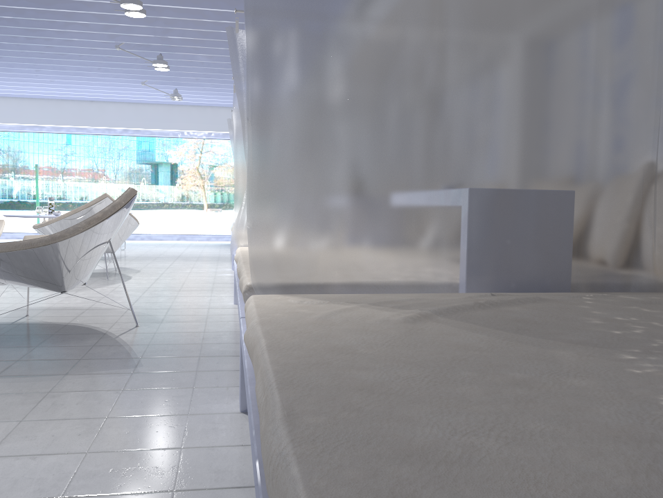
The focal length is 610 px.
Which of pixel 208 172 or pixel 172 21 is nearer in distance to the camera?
pixel 172 21

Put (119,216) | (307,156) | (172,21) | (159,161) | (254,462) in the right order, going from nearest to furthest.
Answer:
(254,462) < (307,156) < (119,216) < (172,21) < (159,161)

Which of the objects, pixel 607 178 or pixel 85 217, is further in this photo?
pixel 85 217

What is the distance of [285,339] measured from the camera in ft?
4.11

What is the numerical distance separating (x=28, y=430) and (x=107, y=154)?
11.6 meters

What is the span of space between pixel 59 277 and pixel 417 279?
189cm

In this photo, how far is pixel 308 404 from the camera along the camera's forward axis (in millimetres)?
849

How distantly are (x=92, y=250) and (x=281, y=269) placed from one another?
1.58 m

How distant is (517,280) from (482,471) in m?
1.65

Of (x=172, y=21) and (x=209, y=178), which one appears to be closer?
(x=172, y=21)

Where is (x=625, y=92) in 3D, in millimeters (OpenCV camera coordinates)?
(1061, -563, 2209)

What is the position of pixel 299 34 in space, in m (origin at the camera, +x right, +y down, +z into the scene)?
(-0.10, -0.70, 2.00)

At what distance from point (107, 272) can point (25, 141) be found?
8388mm

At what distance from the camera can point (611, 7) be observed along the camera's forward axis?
2.18m

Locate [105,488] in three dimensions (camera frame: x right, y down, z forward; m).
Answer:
(-0.53, 0.56, 1.45)

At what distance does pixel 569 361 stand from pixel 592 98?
1425 mm

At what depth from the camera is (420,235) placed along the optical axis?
6.96 feet

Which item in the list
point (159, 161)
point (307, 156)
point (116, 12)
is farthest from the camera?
point (159, 161)

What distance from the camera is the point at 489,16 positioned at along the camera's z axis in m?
2.09

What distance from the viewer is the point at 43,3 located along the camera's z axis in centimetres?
569

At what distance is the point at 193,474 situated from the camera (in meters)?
1.54

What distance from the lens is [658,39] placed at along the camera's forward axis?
87.3 inches

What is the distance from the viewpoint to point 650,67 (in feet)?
7.32
